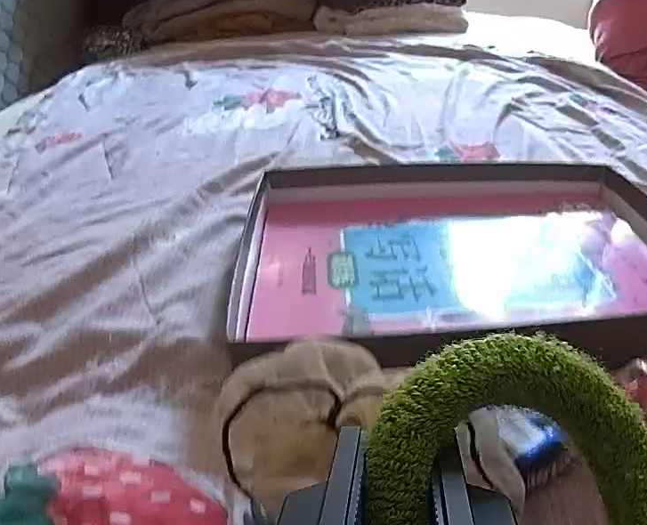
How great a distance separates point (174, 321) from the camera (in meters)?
0.32

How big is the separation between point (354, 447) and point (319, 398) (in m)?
0.08

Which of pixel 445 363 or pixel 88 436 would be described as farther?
pixel 88 436

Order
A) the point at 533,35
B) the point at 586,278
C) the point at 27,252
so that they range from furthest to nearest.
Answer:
the point at 533,35, the point at 27,252, the point at 586,278

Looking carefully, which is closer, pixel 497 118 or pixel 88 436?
pixel 88 436

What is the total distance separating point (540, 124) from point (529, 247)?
317 mm

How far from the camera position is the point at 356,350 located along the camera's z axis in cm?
21.4

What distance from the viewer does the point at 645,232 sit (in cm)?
37.5

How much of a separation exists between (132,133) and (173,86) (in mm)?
198

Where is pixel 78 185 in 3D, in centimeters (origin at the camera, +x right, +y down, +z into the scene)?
(-24.7, -7.9, 51.0)

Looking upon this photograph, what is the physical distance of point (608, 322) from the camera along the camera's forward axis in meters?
0.25

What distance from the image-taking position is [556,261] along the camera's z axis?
357mm

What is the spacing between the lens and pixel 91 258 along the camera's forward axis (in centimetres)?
37.7

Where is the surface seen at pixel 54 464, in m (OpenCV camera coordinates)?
(-0.126, 0.088, 0.218)

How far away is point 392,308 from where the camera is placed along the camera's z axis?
12.58 inches

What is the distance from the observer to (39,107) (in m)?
0.77

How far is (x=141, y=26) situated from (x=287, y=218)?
1.11 m
